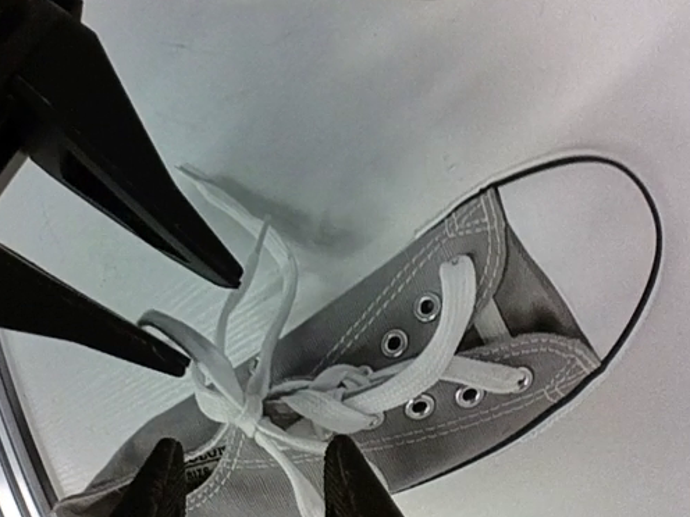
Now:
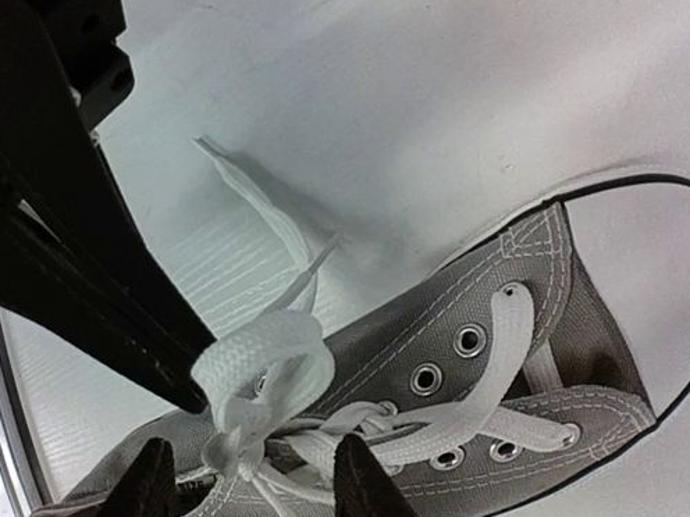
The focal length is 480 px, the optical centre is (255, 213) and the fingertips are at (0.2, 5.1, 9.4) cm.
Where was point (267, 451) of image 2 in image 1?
[266, 411]
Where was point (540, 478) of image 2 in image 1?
[505, 421]
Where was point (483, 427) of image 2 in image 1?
[445, 373]
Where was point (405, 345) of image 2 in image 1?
[374, 317]
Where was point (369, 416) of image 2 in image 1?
[349, 374]
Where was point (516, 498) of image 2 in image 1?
[488, 442]
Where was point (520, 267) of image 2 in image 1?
[463, 242]
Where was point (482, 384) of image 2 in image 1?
[437, 338]
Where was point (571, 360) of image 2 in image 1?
[515, 315]
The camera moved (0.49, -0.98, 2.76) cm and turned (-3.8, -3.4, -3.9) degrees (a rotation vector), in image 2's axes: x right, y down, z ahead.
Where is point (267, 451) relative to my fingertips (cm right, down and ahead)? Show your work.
Match in image 1: (266, 411)
Lens distortion: too large to triangulate
Depth by eye ~ 11.3 cm
Right of the camera ~ 0.3 cm
Down from the camera ~ 6.1 cm
Offset = (right, down, depth) - fingertips = (0.3, 6.1, 11.3) - (0.2, 5.1, 9.4) = (0.1, 1.0, 1.9) cm
Between the fingers? maybe
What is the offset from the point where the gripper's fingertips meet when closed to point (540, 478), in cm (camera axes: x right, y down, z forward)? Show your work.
Match in image 1: (505, 421)
Lens distortion: too large to triangulate
Depth by eye ~ 10.5 cm
Right of the camera ~ 8.1 cm
Down from the camera ~ 7.5 cm
Offset = (right, down, depth) - fingertips = (8.1, 7.5, 10.5) - (0.2, 5.1, 9.4) = (7.9, 2.4, 1.1) cm
Between the fingers? no
